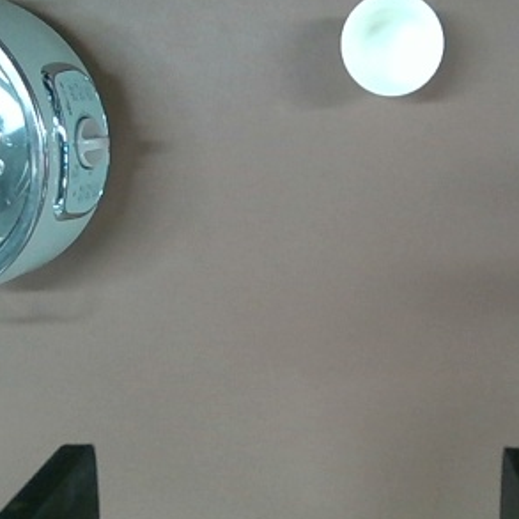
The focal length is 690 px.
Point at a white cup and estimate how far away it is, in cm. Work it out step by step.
Location: (394, 32)
Endpoints: (356, 79), (429, 5)
Size in pixels = √((429 − 356)² + (79 − 5)²) = 104 px
Real size ≈ 7.8 cm
Depth = focal length × real size / size in pixels = 690 × 7.8 / 104 = 51.8 cm
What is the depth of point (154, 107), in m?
0.61
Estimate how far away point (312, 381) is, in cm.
65.6
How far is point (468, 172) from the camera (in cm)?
61.4
